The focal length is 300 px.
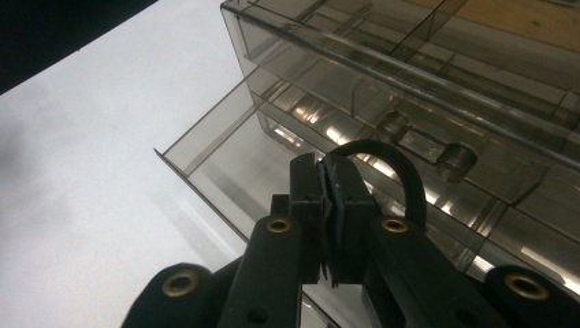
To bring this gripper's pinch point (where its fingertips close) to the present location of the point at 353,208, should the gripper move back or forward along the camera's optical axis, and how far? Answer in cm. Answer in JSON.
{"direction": "back", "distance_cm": 3.7}

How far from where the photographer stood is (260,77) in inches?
6.74

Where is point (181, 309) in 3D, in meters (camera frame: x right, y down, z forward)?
(-0.019, 0.025, 0.051)

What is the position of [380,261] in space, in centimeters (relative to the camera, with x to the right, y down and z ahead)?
(2.0, 2.2, 6.5)

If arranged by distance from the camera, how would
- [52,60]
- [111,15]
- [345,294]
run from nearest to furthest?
1. [345,294]
2. [52,60]
3. [111,15]

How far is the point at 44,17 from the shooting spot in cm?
39.4

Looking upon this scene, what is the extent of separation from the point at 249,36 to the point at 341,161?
0.09 metres

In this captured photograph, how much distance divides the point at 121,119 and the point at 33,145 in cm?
8.3

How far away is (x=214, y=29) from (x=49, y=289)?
27.6cm

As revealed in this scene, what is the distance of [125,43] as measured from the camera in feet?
1.11

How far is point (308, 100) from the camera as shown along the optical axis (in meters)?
0.16

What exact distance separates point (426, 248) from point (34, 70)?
494 mm

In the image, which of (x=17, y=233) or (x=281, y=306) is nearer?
(x=281, y=306)

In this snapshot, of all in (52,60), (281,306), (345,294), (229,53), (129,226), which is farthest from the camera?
(52,60)

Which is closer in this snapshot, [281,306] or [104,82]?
[281,306]

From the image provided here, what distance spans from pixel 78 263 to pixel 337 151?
0.640 ft

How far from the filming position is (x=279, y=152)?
0.23m

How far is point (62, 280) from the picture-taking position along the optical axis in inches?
7.72

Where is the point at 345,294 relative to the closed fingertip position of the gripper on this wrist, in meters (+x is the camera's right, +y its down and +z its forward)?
(0.023, 0.067, 0.055)

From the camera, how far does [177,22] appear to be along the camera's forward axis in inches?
13.61

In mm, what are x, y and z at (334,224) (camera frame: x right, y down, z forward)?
(12, 17, 81)

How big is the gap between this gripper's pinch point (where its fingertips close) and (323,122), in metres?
0.06

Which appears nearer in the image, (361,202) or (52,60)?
(361,202)

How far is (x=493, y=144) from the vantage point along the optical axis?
0.307 feet

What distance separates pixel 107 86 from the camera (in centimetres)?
30.1

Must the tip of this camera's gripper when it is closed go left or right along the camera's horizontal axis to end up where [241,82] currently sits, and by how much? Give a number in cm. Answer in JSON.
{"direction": "left", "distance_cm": 3.7}

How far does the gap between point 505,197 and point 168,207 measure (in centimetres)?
19.8
